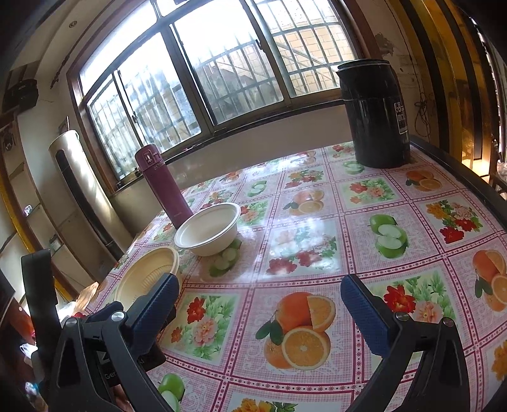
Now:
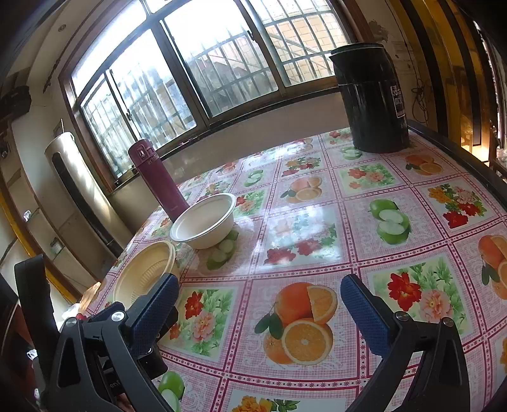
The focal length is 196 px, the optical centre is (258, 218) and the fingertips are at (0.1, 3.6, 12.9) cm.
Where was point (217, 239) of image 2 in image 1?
[221, 248]
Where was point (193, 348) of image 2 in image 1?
[195, 351]
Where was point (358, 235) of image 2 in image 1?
[357, 249]
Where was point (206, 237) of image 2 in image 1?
[210, 245]
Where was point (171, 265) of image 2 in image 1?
[175, 272]
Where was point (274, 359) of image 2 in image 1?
[274, 364]
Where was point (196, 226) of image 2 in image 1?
[200, 234]
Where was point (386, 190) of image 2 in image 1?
[386, 205]
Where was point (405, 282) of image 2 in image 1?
[400, 294]
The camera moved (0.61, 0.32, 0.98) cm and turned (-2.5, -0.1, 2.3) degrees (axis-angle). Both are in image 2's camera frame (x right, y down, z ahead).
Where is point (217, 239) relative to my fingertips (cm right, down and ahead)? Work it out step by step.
Match in image 1: (221, 248)
Lens distortion: small
Corrected for the turn = (221, 248) rotated by (2.5, 0.1, -2.3) degrees = (223, 241)
Shift in x = 223 - 217 = 6 px, too small to triangulate
Estimated depth ≈ 30.3 cm
Right of the camera = (x - centre x) * depth / focal length = (217 - 258) * 30.3 / 196 = -6.3 cm
Down from the camera = (y - centre y) * depth / focal length = (239 - 218) * 30.3 / 196 = 3.2 cm
From the fingertips = (right, down, depth) - fingertips = (-6.3, 3.2, 30.3) - (0.1, 3.6, 12.9) = (-6.4, -0.4, 17.4) cm
Between the fingers? no
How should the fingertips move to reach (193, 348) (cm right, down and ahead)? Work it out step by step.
Match in image 1: (195, 351)
Lens distortion: too large to triangulate
Estimated depth ≈ 17.7 cm
Right of the camera ≈ -7.3 cm
Down from the camera ≈ 14.6 cm
From the fingertips = (right, down, depth) - fingertips = (-7.3, 14.6, 17.7) - (0.1, 3.6, 12.9) = (-7.4, 11.0, 4.8) cm
Between the fingers? no
